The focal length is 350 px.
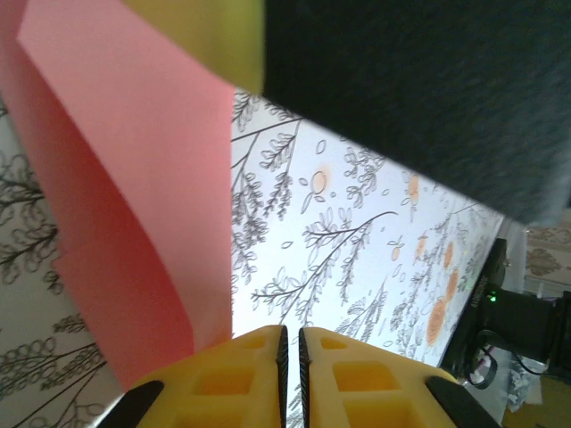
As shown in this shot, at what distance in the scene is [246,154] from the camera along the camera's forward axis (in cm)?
10.7

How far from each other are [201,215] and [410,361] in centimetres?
6.3

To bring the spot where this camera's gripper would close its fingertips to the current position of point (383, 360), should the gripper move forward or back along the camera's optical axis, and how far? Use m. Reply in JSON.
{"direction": "back", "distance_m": 0.024}

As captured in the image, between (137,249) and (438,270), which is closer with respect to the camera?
(137,249)

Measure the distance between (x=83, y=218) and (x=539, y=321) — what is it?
395mm

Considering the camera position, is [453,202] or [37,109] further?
[453,202]

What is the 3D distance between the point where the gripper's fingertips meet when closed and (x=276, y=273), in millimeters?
36

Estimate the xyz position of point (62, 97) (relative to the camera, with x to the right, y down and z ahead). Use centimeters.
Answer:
(-4.5, -2.3, 6.8)

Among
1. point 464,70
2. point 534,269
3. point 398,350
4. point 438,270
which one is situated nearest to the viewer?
point 464,70

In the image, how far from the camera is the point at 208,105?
9.4 cm

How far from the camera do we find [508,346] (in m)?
0.34

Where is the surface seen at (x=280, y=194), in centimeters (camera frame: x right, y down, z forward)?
(-0.3, -0.7, 12.2)

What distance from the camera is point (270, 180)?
117 mm

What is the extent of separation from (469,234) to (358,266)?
206 millimetres

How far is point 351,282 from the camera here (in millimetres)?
168

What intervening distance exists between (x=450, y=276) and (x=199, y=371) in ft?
0.91

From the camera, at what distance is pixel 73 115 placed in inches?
2.77

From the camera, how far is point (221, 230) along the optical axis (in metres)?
0.10

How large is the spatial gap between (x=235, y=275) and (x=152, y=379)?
0.159ft

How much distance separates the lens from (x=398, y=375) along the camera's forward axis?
66 millimetres

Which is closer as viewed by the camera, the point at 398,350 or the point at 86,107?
the point at 86,107

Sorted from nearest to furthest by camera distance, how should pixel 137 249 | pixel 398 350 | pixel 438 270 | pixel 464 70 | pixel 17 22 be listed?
pixel 464 70 < pixel 17 22 < pixel 137 249 < pixel 398 350 < pixel 438 270

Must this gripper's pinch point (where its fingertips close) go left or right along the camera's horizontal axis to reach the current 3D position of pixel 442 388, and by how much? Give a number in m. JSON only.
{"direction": "right", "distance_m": 0.025}

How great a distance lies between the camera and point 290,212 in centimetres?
12.7

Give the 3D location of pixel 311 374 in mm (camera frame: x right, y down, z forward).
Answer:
(5, 31, 68)

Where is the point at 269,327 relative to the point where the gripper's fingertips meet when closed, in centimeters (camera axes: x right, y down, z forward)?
(-0.6, -0.6, -0.7)

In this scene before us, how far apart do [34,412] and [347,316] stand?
5.03 inches
